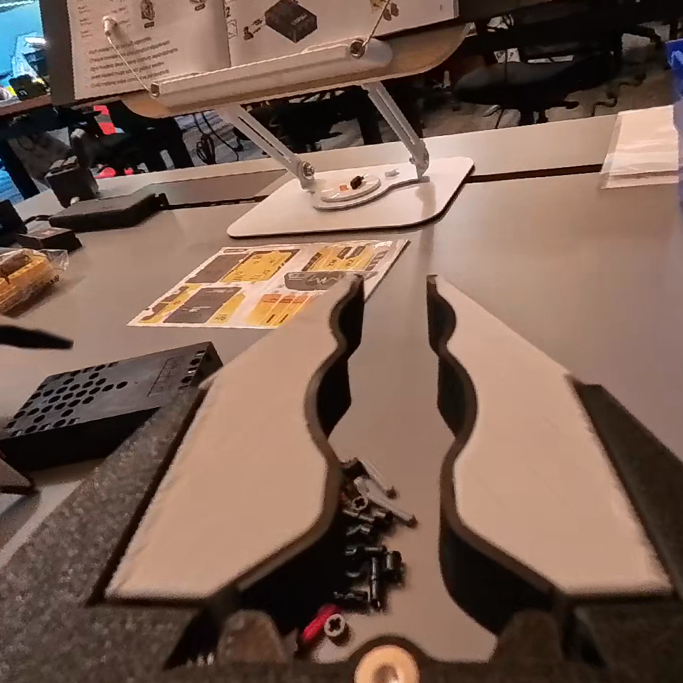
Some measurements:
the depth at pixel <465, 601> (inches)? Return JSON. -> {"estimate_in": 3.0}
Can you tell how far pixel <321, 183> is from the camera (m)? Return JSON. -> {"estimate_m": 0.601}
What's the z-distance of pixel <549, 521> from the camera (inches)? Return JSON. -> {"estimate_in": 2.7}
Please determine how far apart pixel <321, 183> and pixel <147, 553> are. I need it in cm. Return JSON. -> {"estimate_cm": 56.6}
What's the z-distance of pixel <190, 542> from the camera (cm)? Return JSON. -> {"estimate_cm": 7.2}
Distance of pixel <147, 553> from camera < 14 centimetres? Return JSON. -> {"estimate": true}
